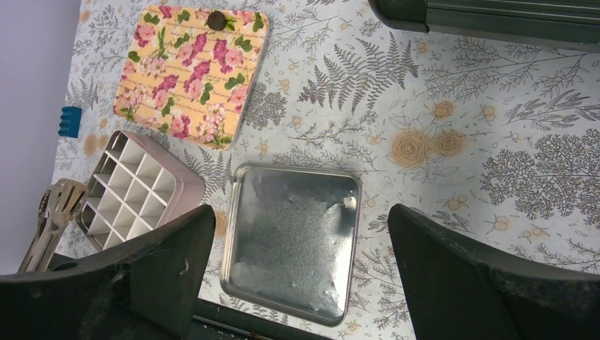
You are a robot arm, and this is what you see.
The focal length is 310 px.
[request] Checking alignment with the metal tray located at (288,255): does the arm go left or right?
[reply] left
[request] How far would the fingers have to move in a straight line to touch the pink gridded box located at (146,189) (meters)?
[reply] approximately 0.379 metres
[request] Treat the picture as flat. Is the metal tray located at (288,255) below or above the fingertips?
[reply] below
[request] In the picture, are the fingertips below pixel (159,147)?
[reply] yes
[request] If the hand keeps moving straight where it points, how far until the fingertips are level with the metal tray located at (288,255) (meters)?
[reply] approximately 0.094 metres
